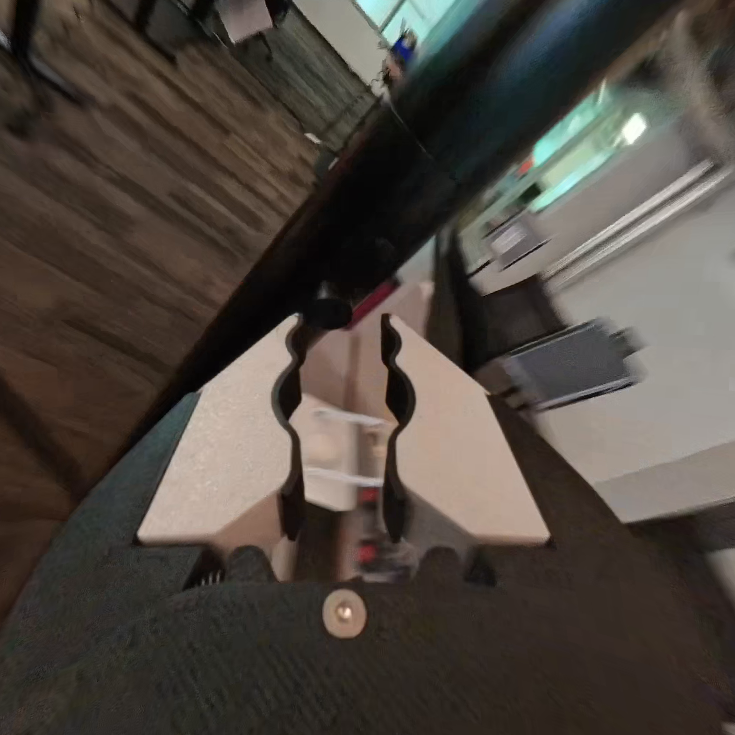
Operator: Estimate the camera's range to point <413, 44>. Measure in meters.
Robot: Approx. 3.26 meters
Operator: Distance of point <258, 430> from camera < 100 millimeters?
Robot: Yes
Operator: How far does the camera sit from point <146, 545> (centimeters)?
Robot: Approx. 6 centimeters
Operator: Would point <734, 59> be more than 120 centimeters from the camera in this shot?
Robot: Yes
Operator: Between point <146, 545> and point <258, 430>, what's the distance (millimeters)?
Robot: Approx. 29 millimeters
